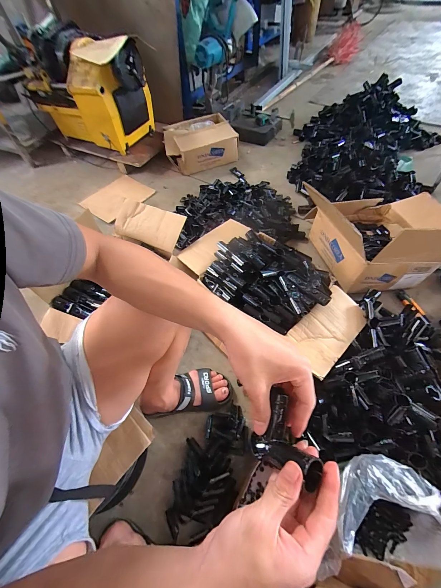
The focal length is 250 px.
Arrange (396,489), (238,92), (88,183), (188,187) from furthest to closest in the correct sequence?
(238,92)
(88,183)
(188,187)
(396,489)

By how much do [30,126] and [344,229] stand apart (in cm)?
185.4

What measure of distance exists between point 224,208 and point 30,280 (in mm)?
862

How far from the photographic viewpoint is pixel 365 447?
556mm

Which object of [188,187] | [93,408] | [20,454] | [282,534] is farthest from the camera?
[188,187]

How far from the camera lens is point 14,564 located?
0.32 meters

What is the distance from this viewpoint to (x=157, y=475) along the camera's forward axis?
61.3 cm

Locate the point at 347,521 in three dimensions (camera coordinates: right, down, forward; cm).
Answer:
(22.8, 40.8, 44.8)

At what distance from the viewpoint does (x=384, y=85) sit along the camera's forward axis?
4.159 feet

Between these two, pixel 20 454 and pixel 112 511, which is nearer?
pixel 20 454

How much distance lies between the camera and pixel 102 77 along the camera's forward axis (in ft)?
3.73

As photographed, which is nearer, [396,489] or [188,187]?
[396,489]

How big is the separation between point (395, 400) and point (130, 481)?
0.67 meters

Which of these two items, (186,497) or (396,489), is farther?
(186,497)

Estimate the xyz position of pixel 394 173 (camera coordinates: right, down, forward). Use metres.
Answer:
(0.722, -0.499, 1.037)

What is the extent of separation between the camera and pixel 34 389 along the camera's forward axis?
0.30 metres

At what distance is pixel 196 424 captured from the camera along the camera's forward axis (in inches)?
26.56

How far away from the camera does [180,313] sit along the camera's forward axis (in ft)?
1.00

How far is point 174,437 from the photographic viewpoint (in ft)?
2.18

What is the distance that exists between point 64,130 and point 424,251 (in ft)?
6.12

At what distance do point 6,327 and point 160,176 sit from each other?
4.361 ft

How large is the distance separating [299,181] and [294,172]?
75mm

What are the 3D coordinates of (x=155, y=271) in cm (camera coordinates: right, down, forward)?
(-8.5, -2.9, 32.5)
